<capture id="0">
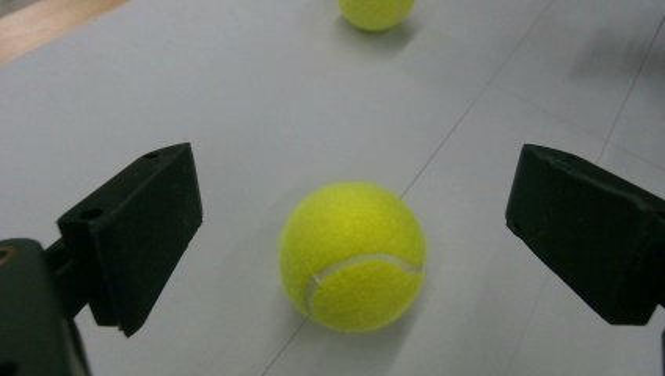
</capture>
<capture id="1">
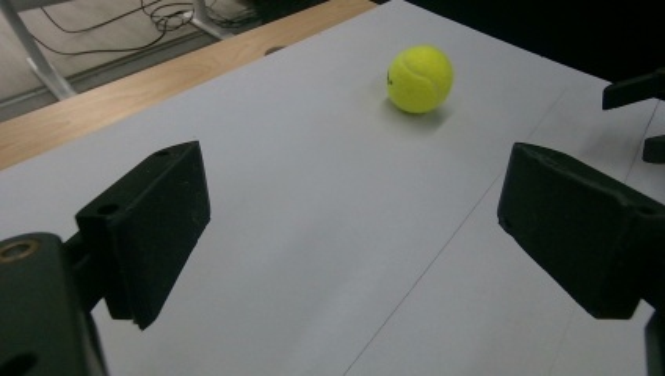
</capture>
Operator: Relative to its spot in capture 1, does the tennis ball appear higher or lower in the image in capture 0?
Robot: Lower
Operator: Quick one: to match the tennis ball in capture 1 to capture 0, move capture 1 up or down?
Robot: Down
